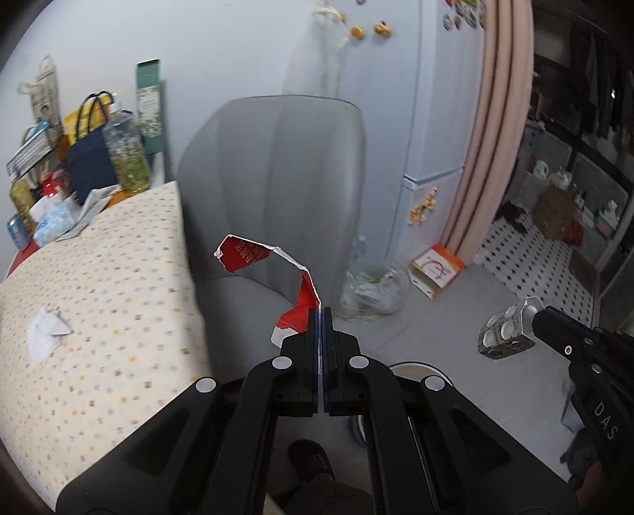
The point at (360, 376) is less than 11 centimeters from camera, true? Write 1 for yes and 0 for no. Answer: 1
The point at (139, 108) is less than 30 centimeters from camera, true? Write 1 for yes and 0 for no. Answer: 0
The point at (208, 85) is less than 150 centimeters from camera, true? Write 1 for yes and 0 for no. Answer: 1
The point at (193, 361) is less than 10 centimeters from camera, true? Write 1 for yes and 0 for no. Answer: 0
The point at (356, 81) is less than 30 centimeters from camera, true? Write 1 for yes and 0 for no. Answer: 0
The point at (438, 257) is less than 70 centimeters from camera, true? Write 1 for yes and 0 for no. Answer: 0
